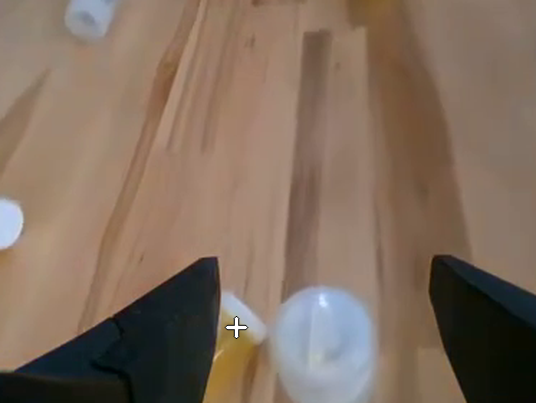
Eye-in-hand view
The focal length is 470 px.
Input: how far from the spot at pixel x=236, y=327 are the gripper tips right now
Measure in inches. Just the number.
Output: 3.7
